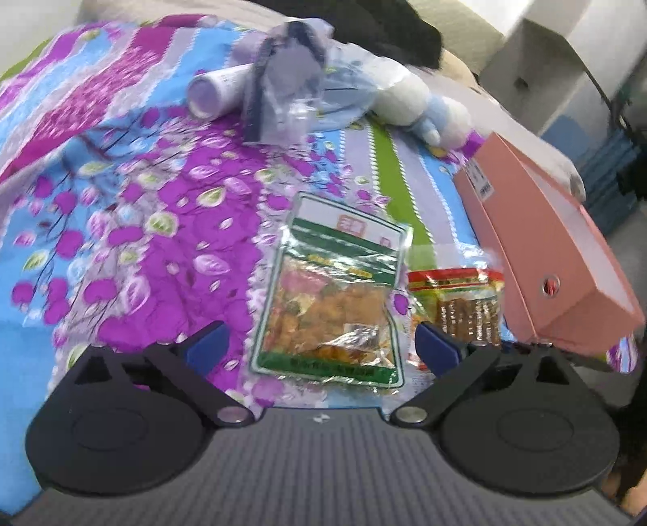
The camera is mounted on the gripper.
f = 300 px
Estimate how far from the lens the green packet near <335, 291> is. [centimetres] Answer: 22 cm
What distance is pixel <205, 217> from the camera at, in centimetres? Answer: 21 cm
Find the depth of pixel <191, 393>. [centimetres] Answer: 7 cm
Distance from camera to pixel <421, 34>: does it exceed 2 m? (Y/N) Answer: N
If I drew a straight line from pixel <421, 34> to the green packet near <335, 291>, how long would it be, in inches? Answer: 36 in
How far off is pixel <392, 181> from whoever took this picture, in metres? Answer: 0.38 m
